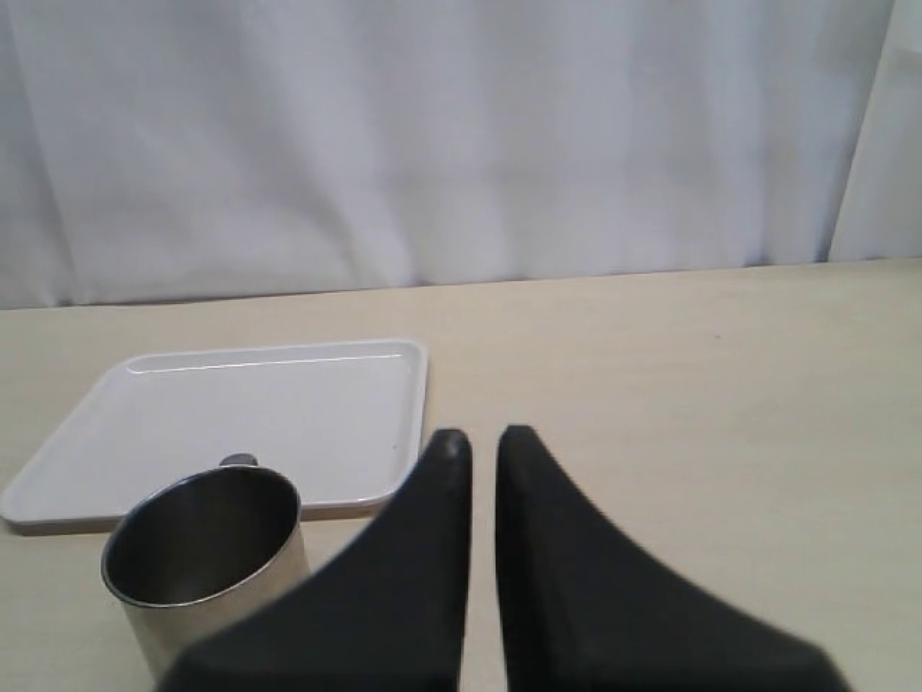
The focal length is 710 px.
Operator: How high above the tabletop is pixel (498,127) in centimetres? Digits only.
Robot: 16.2
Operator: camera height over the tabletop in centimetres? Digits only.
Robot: 30.0
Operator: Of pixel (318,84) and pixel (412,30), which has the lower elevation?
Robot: pixel (318,84)
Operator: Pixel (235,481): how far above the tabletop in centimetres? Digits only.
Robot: 7.7
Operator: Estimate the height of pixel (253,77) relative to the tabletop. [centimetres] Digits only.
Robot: 22.0
